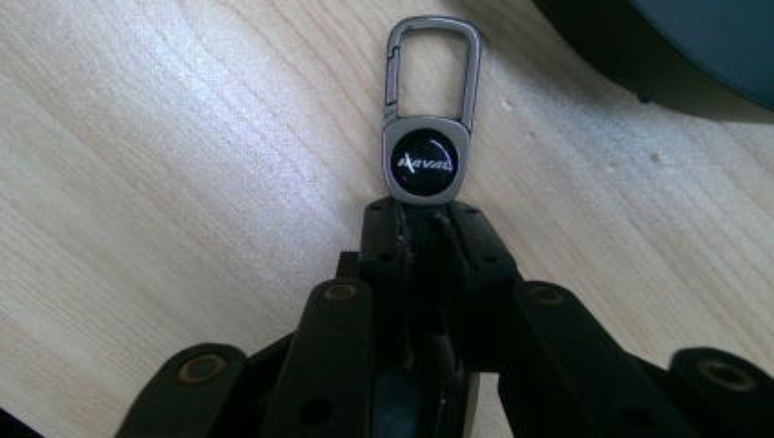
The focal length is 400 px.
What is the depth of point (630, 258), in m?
0.11
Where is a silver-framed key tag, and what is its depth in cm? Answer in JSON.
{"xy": [426, 141], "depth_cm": 8.0}
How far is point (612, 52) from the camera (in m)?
0.08
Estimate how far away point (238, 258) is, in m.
0.11
